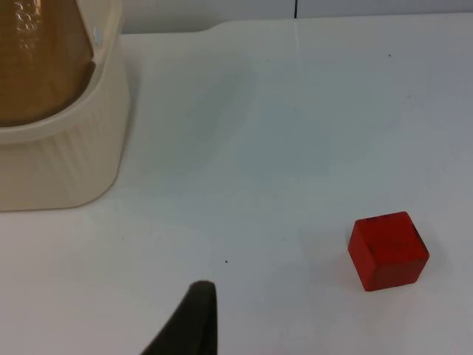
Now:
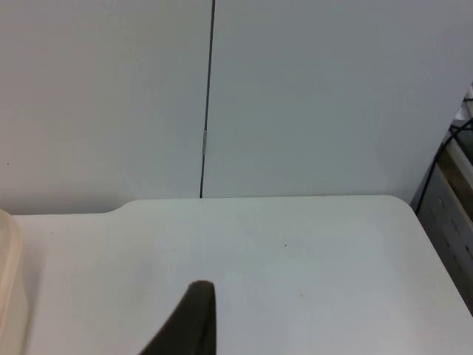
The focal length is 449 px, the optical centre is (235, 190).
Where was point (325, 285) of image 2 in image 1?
[434, 87]
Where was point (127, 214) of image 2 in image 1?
[219, 33]
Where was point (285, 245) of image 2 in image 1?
[388, 56]
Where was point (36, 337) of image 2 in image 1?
[139, 122]
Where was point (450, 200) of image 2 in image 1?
out of view
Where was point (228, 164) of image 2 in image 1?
out of view
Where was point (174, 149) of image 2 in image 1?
out of view
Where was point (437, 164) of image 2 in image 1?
out of view
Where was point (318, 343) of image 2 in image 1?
[426, 133]
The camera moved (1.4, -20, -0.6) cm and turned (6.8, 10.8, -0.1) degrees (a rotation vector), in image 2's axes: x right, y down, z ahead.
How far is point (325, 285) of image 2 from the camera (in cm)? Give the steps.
In image 1: (434, 87)
Lens distortion: small
Without the rotation = (434, 87) rotated by (-6.8, -10.8, 0.1) degrees = (337, 147)
Disparity in y = 147 - 285 = -138 px
Pixels from centre = 147 - 190 = -43 px
Depth = (focal length * move down - pixels from centre * move ahead) / disparity = (449 * (-20) - (-43) * (-0.6)) / (-138) = (-8980 - 25.8) / (-138) = -9005.8 / (-138) = 65.3 cm
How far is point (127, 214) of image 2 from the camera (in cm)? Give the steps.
In image 1: (219, 33)
Lens distortion: small
Without the rotation = (219, 33) rotated by (-6.8, -10.8, 0.1) degrees = (135, 88)
Disparity in y = 88 - 214 = -126 px
Pixels from centre = 88 - 190 = -102 px
Depth = (focal length * move down - pixels from centre * move ahead) / disparity = (449 * (-20) - (-102) * (-0.6)) / (-126) = (-8980 - 61.2) / (-126) = -9041.2 / (-126) = 71.8 cm
